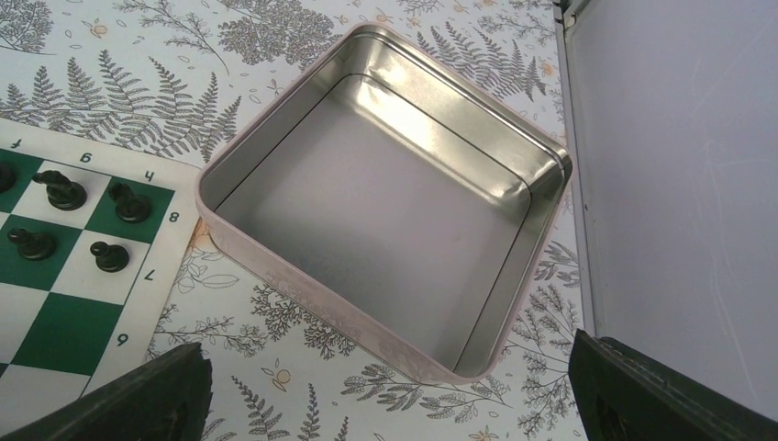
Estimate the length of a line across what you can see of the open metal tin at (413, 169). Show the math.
Physical size ≈ 19.2 cm
Opposite edges: (316, 316), (470, 84)
Size in pixels = √((470 - 316)² + (316 - 84)²) = 278 px
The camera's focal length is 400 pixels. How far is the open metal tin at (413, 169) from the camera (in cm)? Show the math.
Depth = focal length × physical size / size in pixels = 400 × 19.2 / 278 = 27.6 cm
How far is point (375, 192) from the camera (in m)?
0.288
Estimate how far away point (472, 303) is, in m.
0.273
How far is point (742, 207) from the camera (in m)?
0.251
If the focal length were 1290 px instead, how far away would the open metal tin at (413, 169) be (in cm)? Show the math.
Depth = focal length × physical size / size in pixels = 1290 × 19.2 / 278 = 89.1 cm
